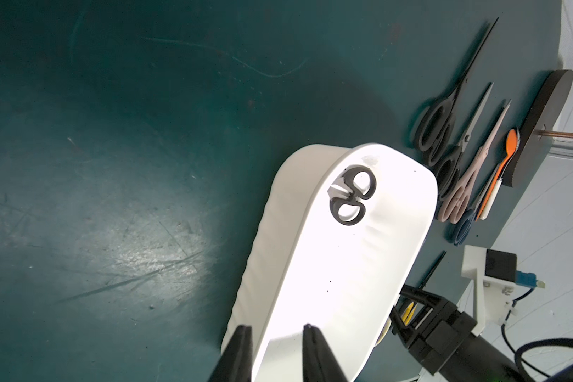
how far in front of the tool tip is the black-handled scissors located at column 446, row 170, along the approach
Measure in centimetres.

Roughly 26.1cm

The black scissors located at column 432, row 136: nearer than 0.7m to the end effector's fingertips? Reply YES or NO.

YES

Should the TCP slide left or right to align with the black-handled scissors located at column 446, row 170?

Right

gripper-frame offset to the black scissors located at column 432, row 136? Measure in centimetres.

Right 18.1cm, up 3.0cm and forward 22.4cm

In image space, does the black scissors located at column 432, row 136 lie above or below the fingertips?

Above

